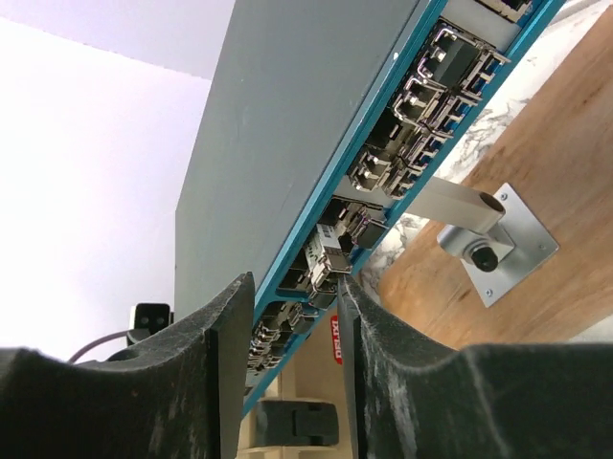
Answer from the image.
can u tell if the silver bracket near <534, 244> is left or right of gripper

right

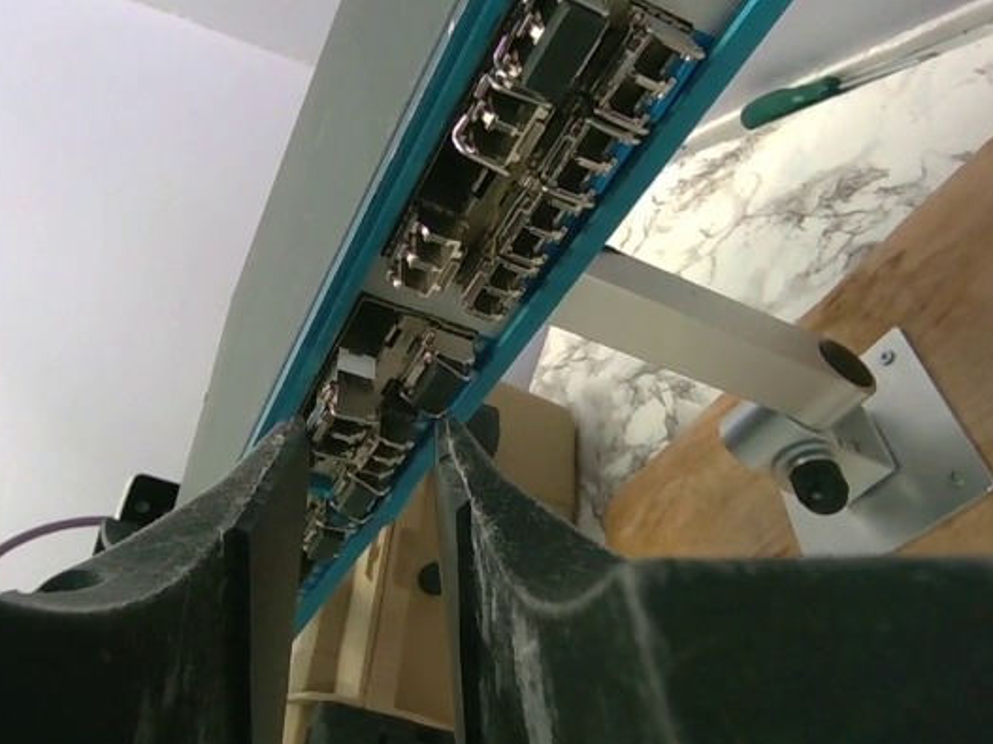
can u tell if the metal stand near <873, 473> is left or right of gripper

right

